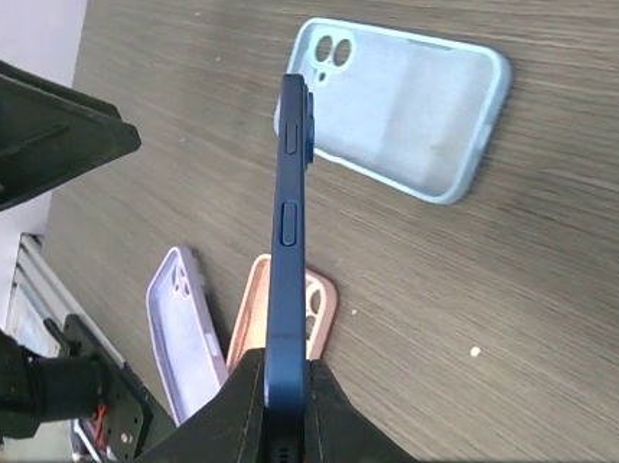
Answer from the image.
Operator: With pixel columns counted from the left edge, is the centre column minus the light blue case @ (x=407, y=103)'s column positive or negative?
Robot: negative
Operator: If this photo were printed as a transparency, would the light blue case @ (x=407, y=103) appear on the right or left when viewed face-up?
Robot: right
